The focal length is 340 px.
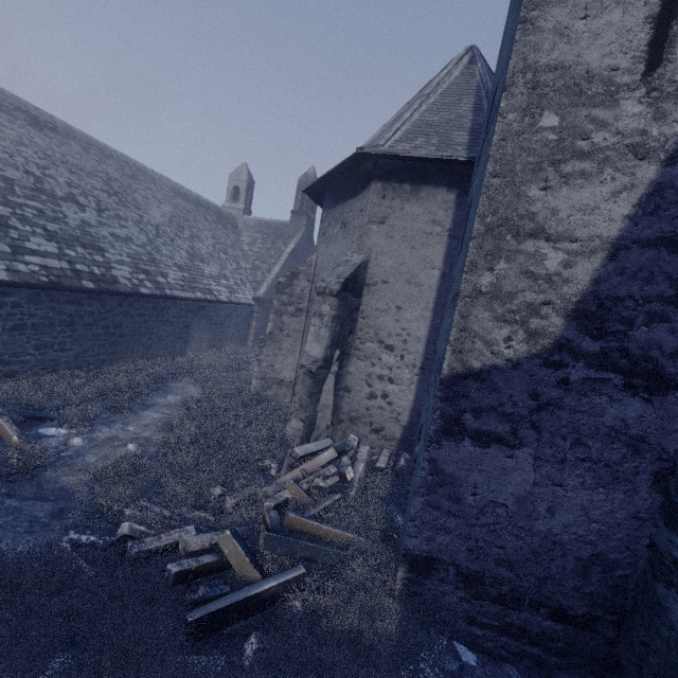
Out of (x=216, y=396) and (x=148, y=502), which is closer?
(x=148, y=502)

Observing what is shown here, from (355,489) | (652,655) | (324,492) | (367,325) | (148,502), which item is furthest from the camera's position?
(367,325)

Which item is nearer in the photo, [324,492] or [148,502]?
[148,502]

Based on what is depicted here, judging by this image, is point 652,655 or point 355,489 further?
point 355,489

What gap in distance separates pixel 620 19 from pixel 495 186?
77.7 inches

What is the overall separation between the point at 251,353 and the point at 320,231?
8393mm

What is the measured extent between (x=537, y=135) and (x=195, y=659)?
6163 mm

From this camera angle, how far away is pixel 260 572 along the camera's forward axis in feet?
13.5

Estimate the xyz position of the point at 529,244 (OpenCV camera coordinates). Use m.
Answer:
(2.12, -1.06, 3.78)

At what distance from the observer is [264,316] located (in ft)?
66.8

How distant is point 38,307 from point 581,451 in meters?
11.9

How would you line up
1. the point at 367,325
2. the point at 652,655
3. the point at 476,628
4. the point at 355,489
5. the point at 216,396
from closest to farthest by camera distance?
the point at 652,655
the point at 476,628
the point at 355,489
the point at 367,325
the point at 216,396

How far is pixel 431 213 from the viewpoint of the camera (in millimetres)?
7980

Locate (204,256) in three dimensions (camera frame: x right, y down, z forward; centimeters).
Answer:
(-696, -426, 1761)

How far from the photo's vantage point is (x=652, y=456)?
356cm

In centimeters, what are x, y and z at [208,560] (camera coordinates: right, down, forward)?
(-156, 264, 404)

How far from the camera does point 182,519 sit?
5.12m

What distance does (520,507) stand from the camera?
389cm

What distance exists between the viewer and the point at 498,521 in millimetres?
3949

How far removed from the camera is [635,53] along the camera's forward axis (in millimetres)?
3482

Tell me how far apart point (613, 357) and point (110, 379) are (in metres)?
11.4

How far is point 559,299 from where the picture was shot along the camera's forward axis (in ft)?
12.2

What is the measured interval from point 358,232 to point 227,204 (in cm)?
2177
